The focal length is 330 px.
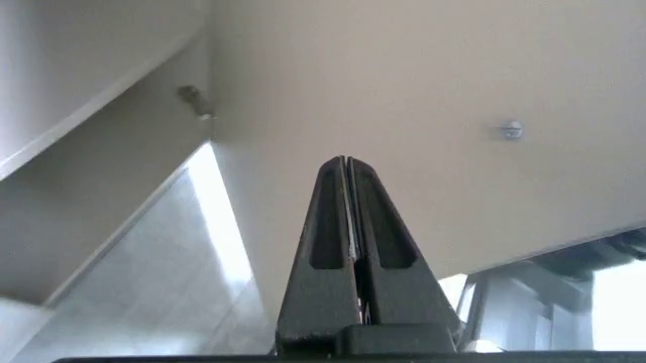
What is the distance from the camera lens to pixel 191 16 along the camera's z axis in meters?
0.409

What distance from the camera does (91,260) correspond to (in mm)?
486

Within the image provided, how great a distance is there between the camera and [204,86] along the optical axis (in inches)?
21.32

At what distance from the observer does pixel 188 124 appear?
59.9 cm

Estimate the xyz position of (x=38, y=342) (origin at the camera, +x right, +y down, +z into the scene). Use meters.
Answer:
(-0.466, 0.257, 0.537)

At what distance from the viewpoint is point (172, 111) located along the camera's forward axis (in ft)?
1.938

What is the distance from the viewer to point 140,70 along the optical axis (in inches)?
14.20

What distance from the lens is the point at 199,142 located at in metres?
0.606

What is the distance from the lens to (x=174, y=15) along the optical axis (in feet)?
1.279

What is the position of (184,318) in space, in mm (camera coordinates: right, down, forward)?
(-276, 264, 654)

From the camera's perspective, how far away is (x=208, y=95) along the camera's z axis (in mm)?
551
